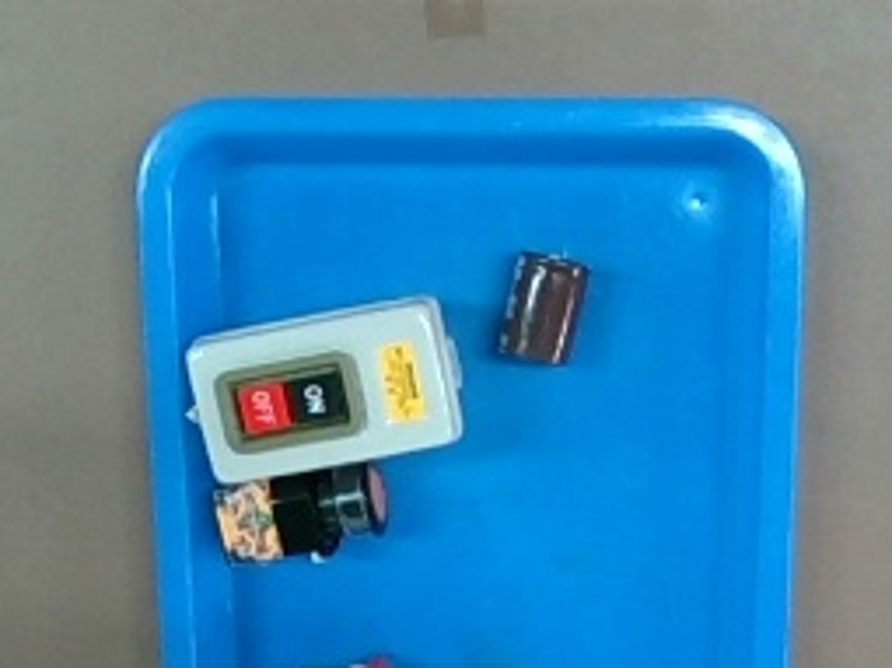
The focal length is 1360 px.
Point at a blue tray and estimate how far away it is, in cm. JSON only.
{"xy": [571, 592], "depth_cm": 59.6}
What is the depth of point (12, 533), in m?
0.59
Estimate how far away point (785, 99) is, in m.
0.55
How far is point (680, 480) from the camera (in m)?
0.58
